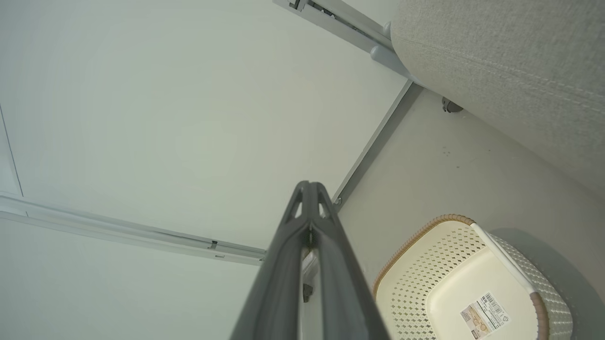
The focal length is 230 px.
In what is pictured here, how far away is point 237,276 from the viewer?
3.091 ft

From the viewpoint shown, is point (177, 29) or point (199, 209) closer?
point (177, 29)

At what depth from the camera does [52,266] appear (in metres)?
0.704

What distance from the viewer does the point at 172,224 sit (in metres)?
0.992

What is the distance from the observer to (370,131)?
0.834m

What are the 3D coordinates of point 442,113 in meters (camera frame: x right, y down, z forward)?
(0.407, -0.162, 0.662)

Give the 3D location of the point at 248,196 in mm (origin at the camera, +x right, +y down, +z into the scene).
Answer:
(-217, 112, 947)

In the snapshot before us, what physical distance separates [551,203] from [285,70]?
0.679 metres

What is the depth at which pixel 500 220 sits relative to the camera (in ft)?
1.478

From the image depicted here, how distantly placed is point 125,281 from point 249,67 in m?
0.812

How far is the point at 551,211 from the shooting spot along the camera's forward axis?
37.8 cm

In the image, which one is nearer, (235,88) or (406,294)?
(406,294)

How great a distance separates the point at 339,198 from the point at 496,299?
2.220ft

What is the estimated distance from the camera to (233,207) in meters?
0.971

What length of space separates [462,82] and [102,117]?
0.937 m

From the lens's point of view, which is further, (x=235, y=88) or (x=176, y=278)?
(x=176, y=278)

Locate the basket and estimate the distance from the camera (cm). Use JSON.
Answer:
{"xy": [463, 283], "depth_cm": 47.1}

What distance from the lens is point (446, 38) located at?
0.270 m
